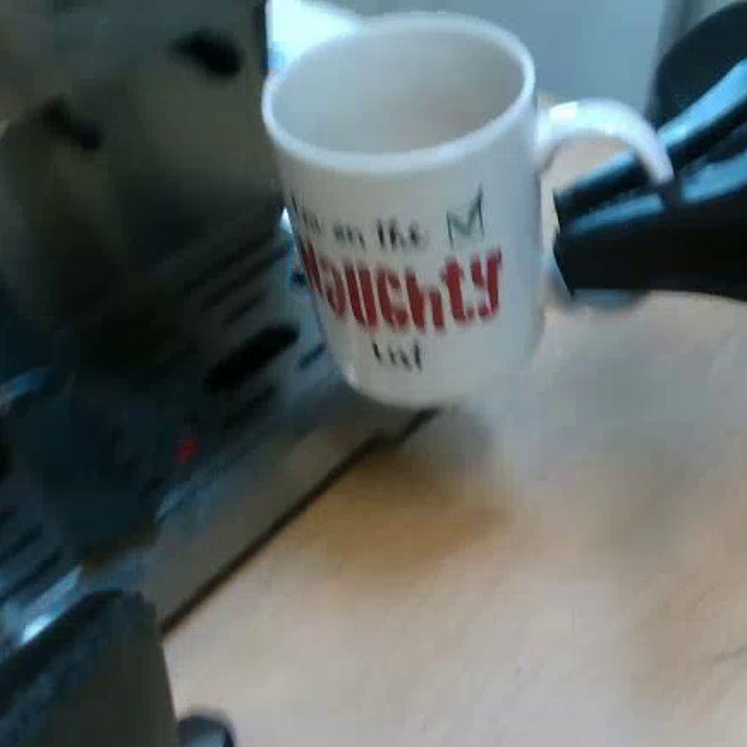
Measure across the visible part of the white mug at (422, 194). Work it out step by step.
Real size ≈ 10.8 cm
Endpoints: (269, 77), (546, 290)
Size in pixels = sqrt((546 - 269)^2 + (290 - 77)^2) = 349 px
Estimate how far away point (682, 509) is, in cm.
49.1
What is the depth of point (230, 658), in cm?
42.7
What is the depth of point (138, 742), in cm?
10.9
